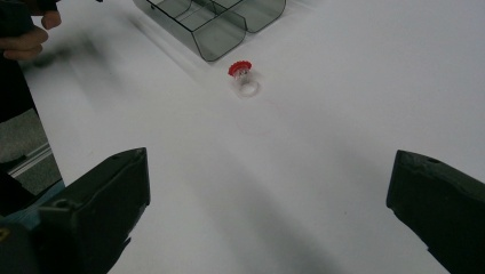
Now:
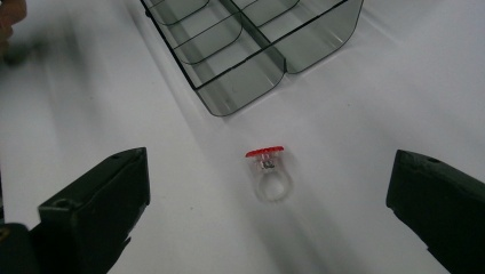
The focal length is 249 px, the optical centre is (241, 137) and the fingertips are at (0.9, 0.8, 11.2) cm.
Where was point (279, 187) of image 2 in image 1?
[252, 89]
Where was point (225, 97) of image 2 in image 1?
[210, 44]
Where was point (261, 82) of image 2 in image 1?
[232, 36]
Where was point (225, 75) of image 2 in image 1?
[209, 25]
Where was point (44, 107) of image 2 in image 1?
[74, 85]
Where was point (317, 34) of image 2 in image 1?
[259, 9]
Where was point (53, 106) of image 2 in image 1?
[81, 85]
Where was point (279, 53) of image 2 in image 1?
[238, 15]
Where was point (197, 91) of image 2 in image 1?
[193, 34]
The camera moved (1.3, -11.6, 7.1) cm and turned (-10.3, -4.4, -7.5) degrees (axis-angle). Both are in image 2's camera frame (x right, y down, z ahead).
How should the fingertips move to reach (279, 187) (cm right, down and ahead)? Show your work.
In image 1: (252, 89)
Lens distortion: small
Without the rotation = (252, 89) rotated by (10.3, 4.4, 7.5) degrees = (282, 43)
Shift in y = 43 − 187 = -144 px
Pixels from centre = 43 − 137 = -94 px
Depth = (focal length × move down − pixels from centre × move ahead) / shift = (249 × (-11.6) − (-94) × 7.1) / (-144) = (-2888.4 − (-667.4)) / (-144) = -2221 / (-144) = 15.4 cm
Right of the camera = (x − centre x) × depth / focal length = (279 − 241) × 15.4 / 249 = 2.4 cm
Down from the camera = (y − centre y) × depth / focal length = (187 − 137) × 15.4 / 249 = 3.1 cm
From the fingertips = (right, down, depth) − fingertips = (2.4, 3.1, 15.4) − (0.9, 0.8, 11.2) = (1.5, 2.3, 4.2) cm
Between the fingers? no
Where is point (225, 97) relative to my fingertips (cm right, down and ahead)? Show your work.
In image 1: (210, 44)
Lens distortion: small
Without the rotation = (210, 44) rotated by (10.3, 4.4, 7.5) degrees = (244, -13)
Shift in y = -13 − 97 = -110 px
Pixels from centre = -13 − 137 = -150 px
Depth = (focal length × move down − pixels from centre × move ahead) / shift = (249 × (-11.6) − (-150) × 7.1) / (-110) = (-2888.4 − (-1065)) / (-110) = -1823.4 / (-110) = 16.6 cm
Right of the camera = (x − centre x) × depth / focal length = (225 − 241) × 16.6 / 249 = -1.1 cm
Down from the camera = (y − centre y) × depth / focal length = (97 − 137) × 16.6 / 249 = -2.7 cm
From the fingertips = (right, down, depth) − fingertips = (-1.1, -2.7, 16.6) − (0.9, 0.8, 11.2) = (-2.0, -3.5, 5.4) cm
Between the fingers? no
